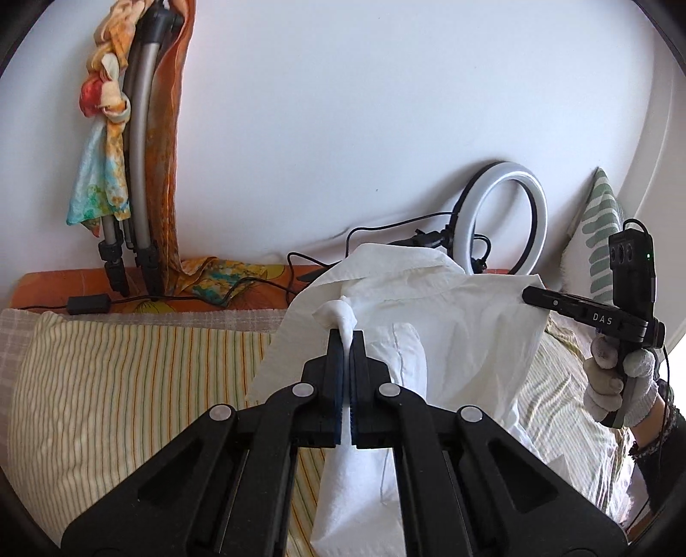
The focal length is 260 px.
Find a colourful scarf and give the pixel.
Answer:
(114, 164)

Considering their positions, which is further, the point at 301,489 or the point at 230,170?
the point at 230,170

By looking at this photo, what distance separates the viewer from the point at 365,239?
1.160ft

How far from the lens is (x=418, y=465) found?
0.048 m

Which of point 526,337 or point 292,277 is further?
point 292,277

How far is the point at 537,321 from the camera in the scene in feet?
0.668

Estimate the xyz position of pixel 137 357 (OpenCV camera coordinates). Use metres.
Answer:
(-0.192, 0.080, 0.182)

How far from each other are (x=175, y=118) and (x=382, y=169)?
230 millimetres

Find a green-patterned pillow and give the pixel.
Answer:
(600, 232)

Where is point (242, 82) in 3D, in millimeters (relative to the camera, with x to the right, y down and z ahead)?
(-91, -171, 180)

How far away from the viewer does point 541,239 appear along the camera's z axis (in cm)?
41.0

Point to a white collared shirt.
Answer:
[463,326]

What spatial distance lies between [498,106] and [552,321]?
428mm

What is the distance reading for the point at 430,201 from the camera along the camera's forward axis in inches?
13.79

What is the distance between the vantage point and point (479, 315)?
199 millimetres

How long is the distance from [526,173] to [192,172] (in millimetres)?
475

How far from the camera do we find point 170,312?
0.238m

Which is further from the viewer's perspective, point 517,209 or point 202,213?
point 517,209

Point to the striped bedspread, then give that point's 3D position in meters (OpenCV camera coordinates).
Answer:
(129,377), at (-0.190, 0.094, 0.163)

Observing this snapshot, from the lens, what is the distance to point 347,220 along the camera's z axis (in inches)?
12.91

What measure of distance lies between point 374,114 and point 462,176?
17.1 centimetres
